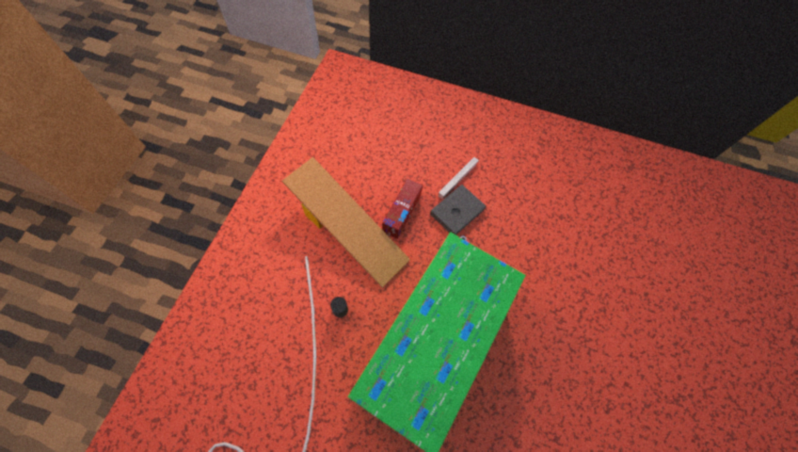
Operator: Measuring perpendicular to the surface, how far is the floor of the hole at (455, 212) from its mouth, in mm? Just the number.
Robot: 5
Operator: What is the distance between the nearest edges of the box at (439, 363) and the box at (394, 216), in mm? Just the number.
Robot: 69
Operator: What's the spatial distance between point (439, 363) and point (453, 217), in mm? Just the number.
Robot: 243
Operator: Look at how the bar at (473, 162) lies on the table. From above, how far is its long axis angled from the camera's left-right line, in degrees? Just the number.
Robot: 49
